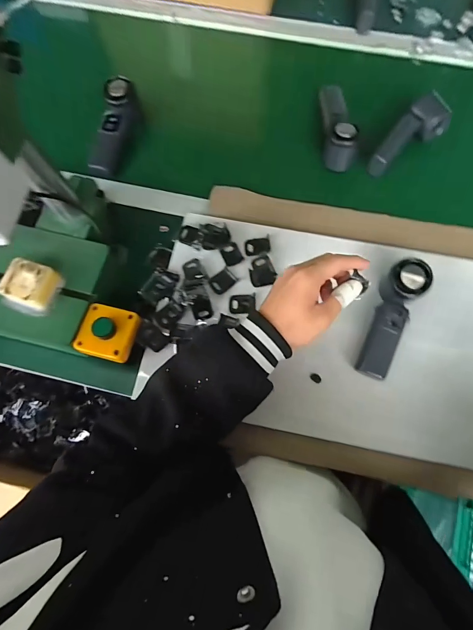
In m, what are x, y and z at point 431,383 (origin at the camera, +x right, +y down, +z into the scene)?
(0.267, 0.096, 0.441)

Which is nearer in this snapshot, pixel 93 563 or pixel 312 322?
pixel 93 563

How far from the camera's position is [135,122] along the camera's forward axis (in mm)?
617

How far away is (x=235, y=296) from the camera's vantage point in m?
0.49

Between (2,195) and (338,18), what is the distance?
785 millimetres

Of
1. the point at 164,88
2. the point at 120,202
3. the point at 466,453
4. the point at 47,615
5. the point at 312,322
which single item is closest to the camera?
the point at 47,615

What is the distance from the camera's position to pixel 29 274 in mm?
446

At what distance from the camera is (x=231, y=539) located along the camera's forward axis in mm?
225

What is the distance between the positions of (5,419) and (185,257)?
0.55 m

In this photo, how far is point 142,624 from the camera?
164 millimetres

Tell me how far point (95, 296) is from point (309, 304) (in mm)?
299

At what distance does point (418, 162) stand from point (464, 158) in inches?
3.22

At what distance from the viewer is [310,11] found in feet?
2.35

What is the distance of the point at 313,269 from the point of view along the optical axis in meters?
0.34

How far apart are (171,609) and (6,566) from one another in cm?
10.0

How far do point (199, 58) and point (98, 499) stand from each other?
3.071ft

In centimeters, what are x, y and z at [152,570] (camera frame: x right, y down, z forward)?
(-5.1, 15.8, 19.5)

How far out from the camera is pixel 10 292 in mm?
440

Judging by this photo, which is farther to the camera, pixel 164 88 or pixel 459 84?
pixel 164 88

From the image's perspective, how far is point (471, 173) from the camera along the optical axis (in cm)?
65.1

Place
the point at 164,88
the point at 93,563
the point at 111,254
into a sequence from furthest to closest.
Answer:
the point at 164,88 > the point at 111,254 > the point at 93,563

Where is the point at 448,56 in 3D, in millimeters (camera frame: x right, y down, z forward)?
(391, -469, 645)

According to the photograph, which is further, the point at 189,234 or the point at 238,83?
the point at 238,83
